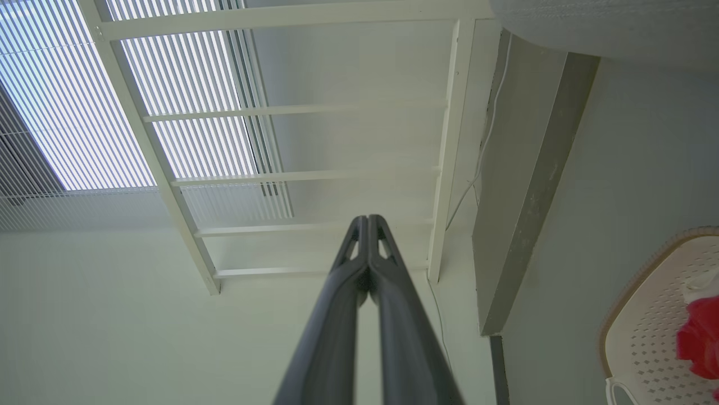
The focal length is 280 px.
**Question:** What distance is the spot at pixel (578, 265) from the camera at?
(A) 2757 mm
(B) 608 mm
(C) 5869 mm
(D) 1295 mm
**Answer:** B

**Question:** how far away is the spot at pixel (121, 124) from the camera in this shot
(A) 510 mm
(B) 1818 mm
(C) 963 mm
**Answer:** C

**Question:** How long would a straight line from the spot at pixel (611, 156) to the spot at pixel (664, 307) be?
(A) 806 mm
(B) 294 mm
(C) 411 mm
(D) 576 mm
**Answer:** B

